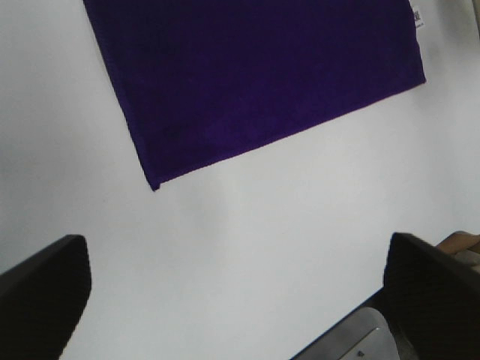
<question>Before approaching the towel at 255,76, how far must I move horizontally and vertically to be lined up? A rough figure will do.</question>
<answer>Translate 16 mm right and 34 mm up.</answer>
<question>Along the line the hand is pointing, how far ahead of the fingertips does the towel at 255,76 lie? A rough figure will do.</question>
<answer>The towel at 255,76: 194 mm.</answer>
<question>How far must the end effector move forward until its tips are level with the tag at 417,17? A rough figure will do.</question>
<answer>Around 331 mm to go.</answer>
<question>How far is the tag at 417,17 displaced sideways from the gripper fingers? A rough figure will do.</question>
<answer>Roughly 199 mm right.</answer>
